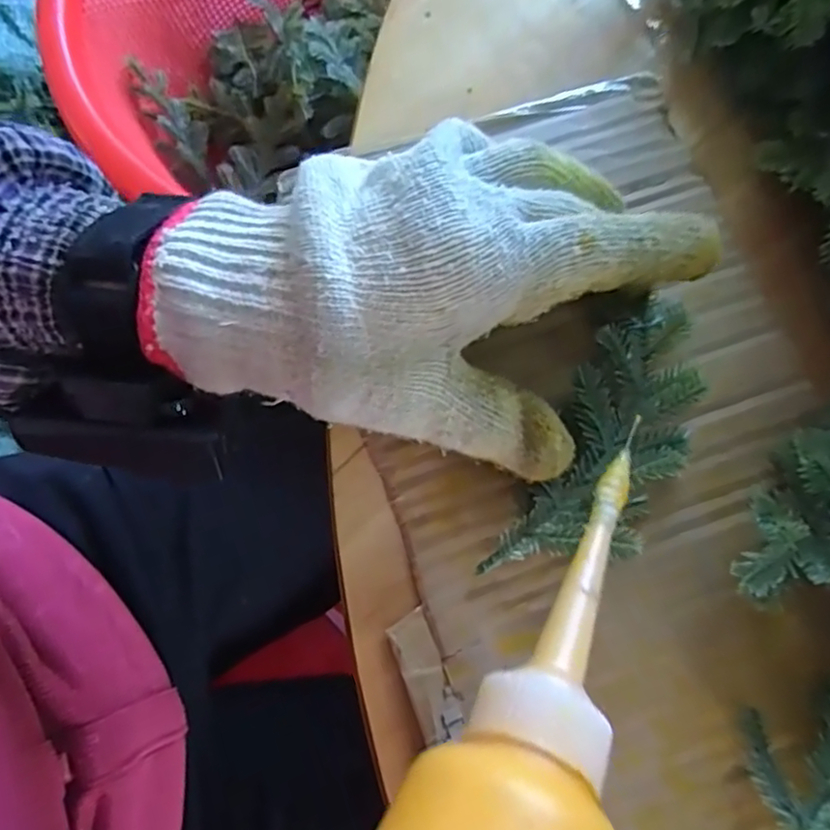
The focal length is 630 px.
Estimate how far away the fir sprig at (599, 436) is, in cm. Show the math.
Opposite edges: (649, 293), (516, 561)
True span ≈ 10.8 cm
Span in pixels = √((649 - 516)² + (561 - 293)²) = 299 px
Depth = focal length × true span / span in pixels = 630 × 10.8 / 299 = 22.8 cm
